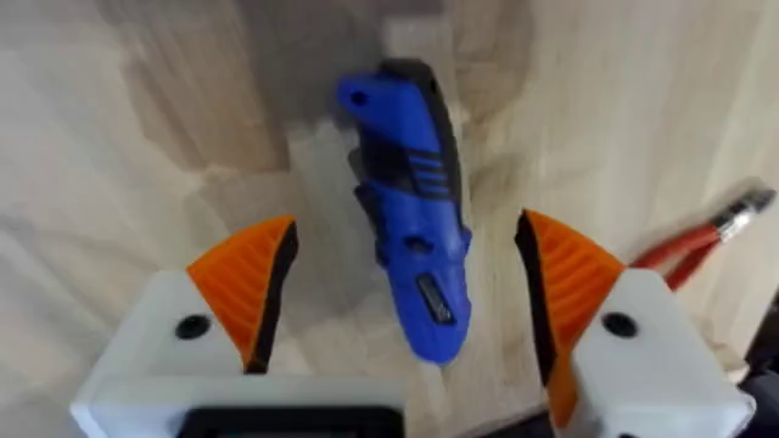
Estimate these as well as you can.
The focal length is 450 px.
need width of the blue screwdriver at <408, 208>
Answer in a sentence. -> That'd be about 0.048 m.
